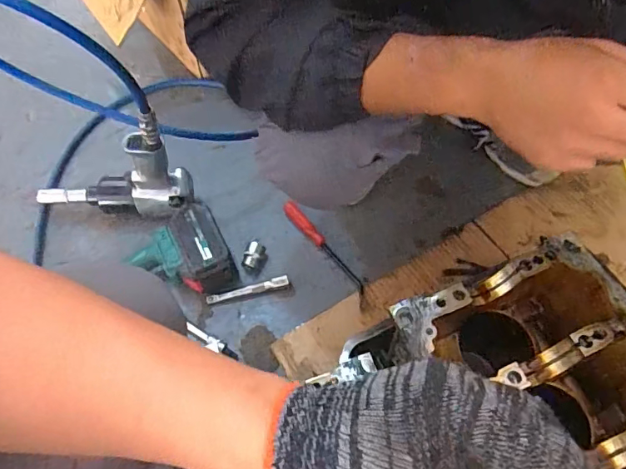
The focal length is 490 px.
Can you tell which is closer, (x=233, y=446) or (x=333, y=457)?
(x=333, y=457)

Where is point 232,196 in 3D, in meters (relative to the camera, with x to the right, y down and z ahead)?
(-0.137, -0.065, 0.846)

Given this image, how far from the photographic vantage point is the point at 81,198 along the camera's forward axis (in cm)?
80.5

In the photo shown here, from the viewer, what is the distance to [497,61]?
1.198ft

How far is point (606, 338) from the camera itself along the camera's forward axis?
18.34 inches

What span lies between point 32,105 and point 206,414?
3.031 feet

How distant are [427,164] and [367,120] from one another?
16.68 inches

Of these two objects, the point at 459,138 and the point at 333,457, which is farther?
the point at 459,138

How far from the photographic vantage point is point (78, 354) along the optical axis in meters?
0.241

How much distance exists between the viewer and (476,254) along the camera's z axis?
772 mm

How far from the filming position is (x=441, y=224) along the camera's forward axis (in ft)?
2.679

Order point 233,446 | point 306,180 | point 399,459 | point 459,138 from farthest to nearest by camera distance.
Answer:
1. point 459,138
2. point 306,180
3. point 233,446
4. point 399,459

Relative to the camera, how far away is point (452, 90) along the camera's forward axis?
0.383 meters

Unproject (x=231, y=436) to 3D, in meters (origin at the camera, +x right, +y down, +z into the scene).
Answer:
(-0.037, 0.091, 0.219)

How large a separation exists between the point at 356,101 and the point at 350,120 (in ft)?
0.065

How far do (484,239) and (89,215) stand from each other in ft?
2.110

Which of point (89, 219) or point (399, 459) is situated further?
point (89, 219)

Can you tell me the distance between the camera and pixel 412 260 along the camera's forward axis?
76.4 cm

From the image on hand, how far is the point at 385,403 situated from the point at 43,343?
167 mm

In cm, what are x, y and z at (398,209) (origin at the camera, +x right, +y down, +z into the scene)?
(14.3, -4.1, 81.6)

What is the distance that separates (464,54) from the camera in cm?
37.7

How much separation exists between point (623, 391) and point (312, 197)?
36.7cm

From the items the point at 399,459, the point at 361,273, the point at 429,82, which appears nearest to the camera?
the point at 399,459
